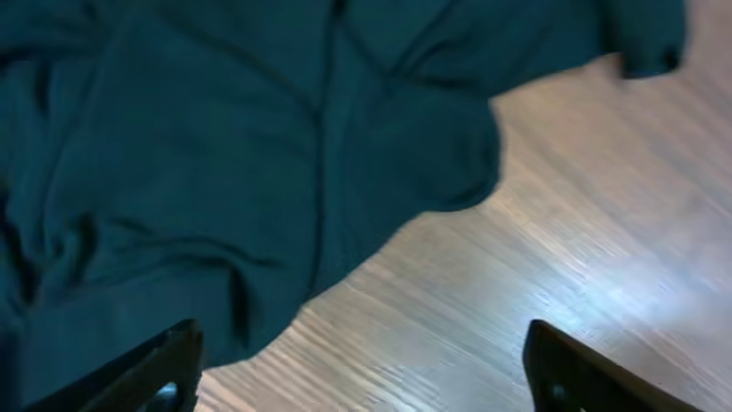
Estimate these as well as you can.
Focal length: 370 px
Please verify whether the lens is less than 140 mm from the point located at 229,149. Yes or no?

No

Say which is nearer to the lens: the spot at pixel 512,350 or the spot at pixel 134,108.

The spot at pixel 134,108

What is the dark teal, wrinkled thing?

It is a piece of cloth, possibly a garment.

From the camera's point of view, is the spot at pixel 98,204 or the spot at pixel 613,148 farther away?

The spot at pixel 613,148

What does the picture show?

A dark teal piece of fabric lies crumpled on a light wood-grain surface, with two dark gripper fingers at the bottom edge.

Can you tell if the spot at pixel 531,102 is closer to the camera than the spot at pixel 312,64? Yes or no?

No

